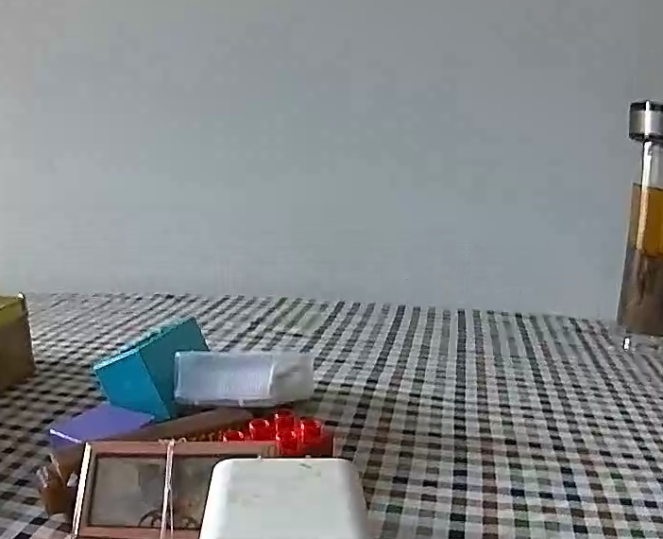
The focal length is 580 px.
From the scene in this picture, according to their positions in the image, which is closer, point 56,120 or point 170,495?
point 170,495

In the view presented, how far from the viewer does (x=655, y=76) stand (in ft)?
1.578

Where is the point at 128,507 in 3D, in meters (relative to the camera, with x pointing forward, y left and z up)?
(0.176, 0.069, -0.079)

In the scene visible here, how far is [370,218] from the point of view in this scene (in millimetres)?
542

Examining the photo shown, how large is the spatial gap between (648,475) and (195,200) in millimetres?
458

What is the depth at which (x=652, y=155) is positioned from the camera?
1.437ft

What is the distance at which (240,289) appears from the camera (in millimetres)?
569

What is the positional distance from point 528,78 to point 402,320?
25.6 cm

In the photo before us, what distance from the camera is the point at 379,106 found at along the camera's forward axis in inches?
20.60

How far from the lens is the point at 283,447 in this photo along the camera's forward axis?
0.227 m

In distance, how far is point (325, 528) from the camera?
10.5 cm

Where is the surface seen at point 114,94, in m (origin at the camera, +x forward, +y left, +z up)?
(0.550, 0.213, 0.190)

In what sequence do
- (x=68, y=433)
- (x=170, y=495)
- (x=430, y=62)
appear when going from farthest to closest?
(x=430, y=62) > (x=68, y=433) > (x=170, y=495)

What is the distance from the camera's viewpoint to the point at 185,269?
0.574 metres

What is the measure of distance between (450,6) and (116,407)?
0.449 m

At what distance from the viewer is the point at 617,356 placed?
0.434m

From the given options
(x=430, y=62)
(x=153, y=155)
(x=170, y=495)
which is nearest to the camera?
(x=170, y=495)

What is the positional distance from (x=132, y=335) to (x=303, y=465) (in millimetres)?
341

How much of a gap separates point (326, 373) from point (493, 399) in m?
0.106

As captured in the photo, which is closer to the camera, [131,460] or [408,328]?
[131,460]

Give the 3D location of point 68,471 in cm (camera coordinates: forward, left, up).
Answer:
(19.6, 10.1, -7.4)

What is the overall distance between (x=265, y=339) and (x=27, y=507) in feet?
0.807

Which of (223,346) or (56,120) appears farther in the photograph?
(56,120)
